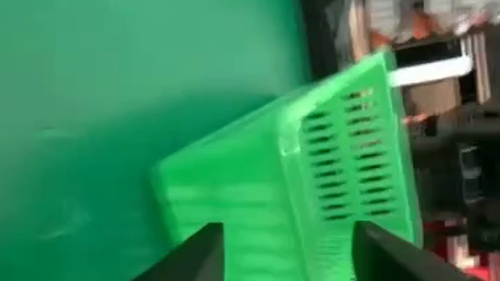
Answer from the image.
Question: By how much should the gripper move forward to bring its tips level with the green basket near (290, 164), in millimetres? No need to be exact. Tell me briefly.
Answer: Around 10 millimeters forward.

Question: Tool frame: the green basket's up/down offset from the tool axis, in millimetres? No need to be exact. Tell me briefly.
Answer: 16 millimeters up in the wrist view.

